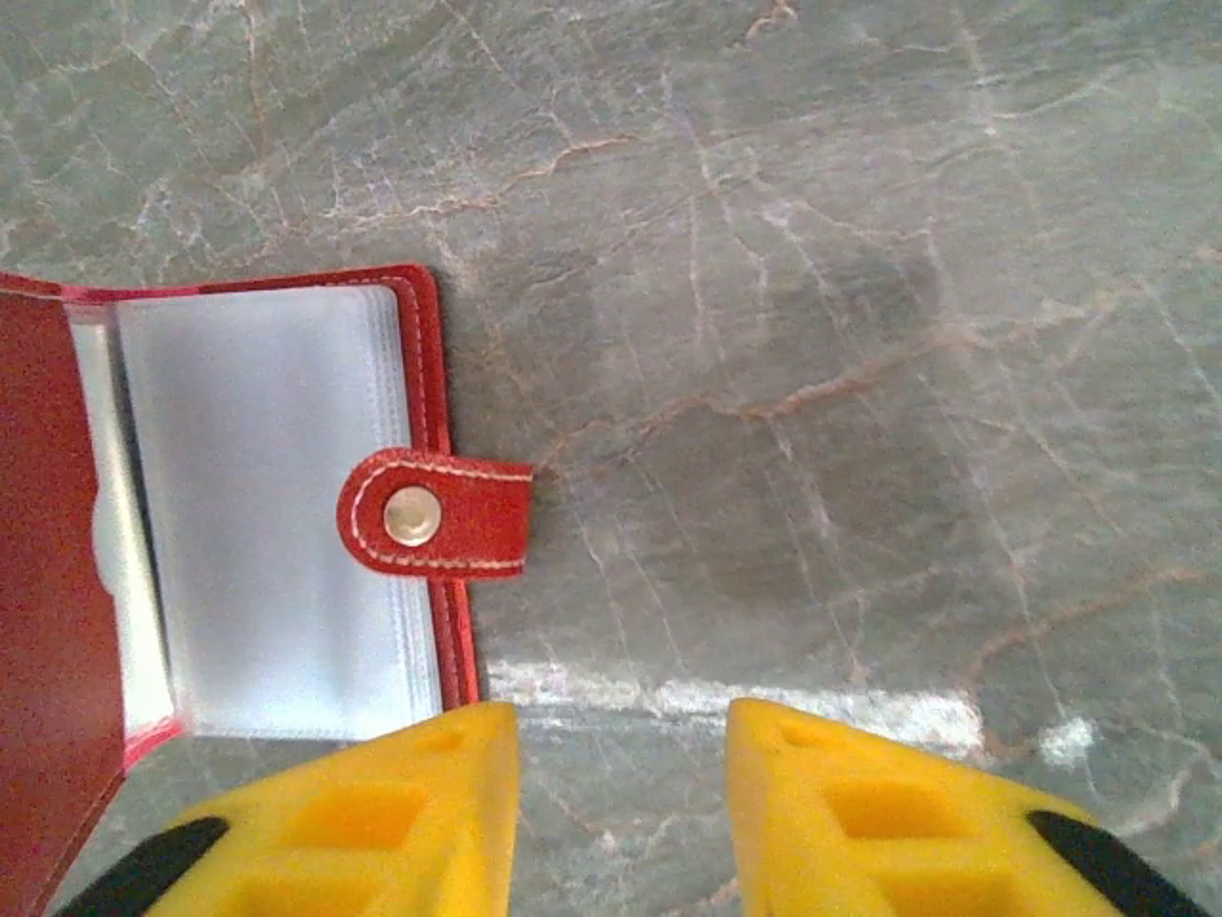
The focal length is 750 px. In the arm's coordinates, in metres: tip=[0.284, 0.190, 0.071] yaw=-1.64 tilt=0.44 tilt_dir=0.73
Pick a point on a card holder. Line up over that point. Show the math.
Card holder: pixel (270, 553)
Spot straight below the gripper: (711, 591)
Error right in the picture ≈ -0.096 m
Error up in the picture ≈ 0.002 m
Picture right, in the arm's axes = (cos(yaw), sin(yaw)) = (cos(-1.64), sin(-1.64)) = (-0.069, -0.998)
Picture up, in the arm's axes = (-sin(yaw), cos(yaw)) = (0.998, -0.069)
Move = error right × picture right + error up × picture up = -0.096 × (-0.069, -0.998) + 0.002 × (0.998, -0.069) = (0.009, 0.096) m
Target = tip + move = (0.284, 0.190) + (0.009, 0.096) = (0.293, 0.286) m
Length of the move = √(0.009² + 0.096²) = 0.096 m
Lined up before the move (within 0.02 m)? 0.096 ≥ 0.02, so no
